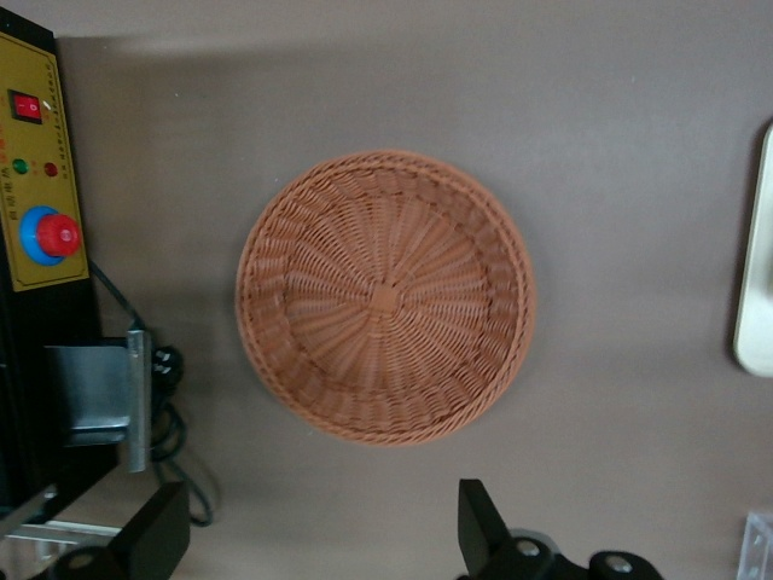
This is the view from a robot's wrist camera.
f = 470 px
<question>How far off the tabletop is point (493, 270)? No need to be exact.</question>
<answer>3 cm</answer>
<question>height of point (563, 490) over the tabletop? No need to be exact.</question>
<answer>0 cm</answer>
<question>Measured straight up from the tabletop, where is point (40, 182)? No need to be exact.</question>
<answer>6 cm</answer>
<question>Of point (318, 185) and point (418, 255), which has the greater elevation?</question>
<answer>point (318, 185)</answer>
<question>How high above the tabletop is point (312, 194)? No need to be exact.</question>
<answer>5 cm</answer>
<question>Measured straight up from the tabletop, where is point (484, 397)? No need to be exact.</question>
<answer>6 cm</answer>
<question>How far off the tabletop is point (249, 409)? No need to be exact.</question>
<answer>0 cm</answer>
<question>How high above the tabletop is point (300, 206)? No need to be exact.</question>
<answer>4 cm</answer>
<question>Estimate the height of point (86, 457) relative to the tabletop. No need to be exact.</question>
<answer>6 cm</answer>
